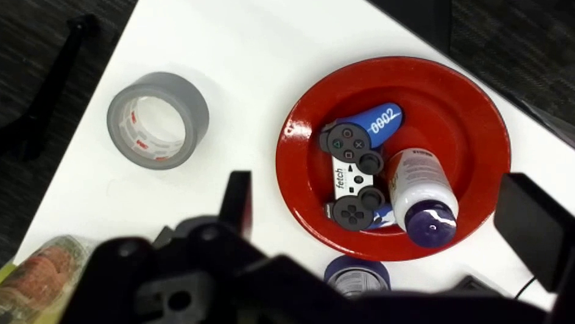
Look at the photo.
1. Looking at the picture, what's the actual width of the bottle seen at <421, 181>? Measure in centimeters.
6.2 cm wide.
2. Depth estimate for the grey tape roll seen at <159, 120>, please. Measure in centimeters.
53.9 cm or so.
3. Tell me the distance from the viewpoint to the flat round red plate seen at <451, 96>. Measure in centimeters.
Its depth is about 48.4 cm.
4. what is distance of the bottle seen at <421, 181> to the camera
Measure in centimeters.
I'd estimate 45.5 cm.
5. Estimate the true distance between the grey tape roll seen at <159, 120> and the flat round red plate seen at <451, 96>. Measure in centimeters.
Estimated: 33.8 cm.
